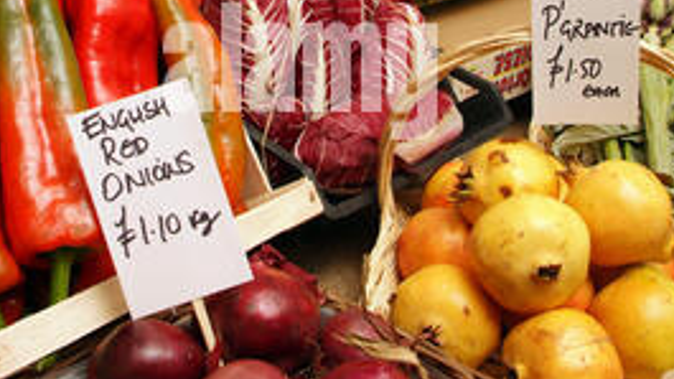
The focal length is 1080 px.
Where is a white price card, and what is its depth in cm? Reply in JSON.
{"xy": [158, 199], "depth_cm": 52.9}
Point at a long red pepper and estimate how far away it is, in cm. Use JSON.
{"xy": [36, 100], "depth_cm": 56.9}
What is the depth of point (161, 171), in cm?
53.0
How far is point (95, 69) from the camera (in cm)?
60.6
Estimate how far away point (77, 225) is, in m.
0.55
